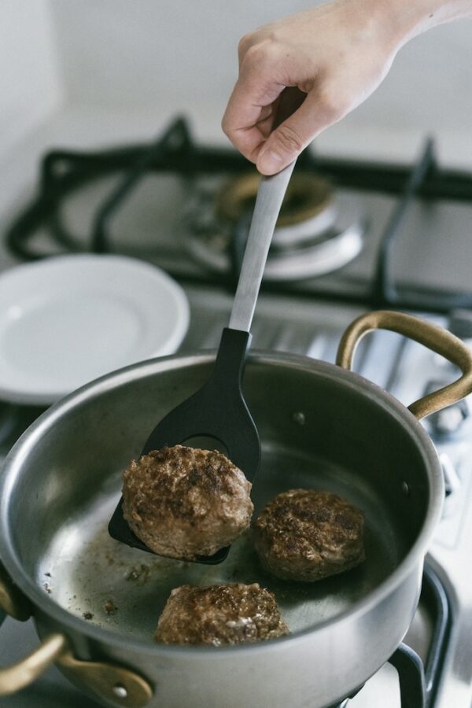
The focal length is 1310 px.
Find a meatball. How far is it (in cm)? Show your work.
Pixel: (186, 500)
Edge pixels: (123, 492), (252, 511)
Apparent span = √((252 − 123)² + (511 − 492)²) = 130 px
Physical span ≈ 6.8 cm
Depth = focal length × physical span / apparent span = 1310 × 6.8 / 130 = 68.5 cm
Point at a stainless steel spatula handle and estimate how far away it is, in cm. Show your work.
Pixel: (258, 246)
Edge pixels: (237, 328), (291, 163)
Apparent span = √((291 − 237)² + (328 − 163)²) = 174 px
Physical span ≈ 9.8 cm
Depth = focal length × physical span / apparent span = 1310 × 9.8 / 174 = 73.8 cm
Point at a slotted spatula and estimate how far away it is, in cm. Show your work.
Pixel: (228, 370)
Edge pixels: (153, 552), (291, 165)
Apparent span = √((291 − 153)² + (552 − 165)²) = 411 px
Physical span ≈ 22.9 cm
Depth = focal length × physical span / apparent span = 1310 × 22.9 / 411 = 73.0 cm
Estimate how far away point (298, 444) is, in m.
0.787
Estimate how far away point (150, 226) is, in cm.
108.0
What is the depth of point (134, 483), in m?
0.690
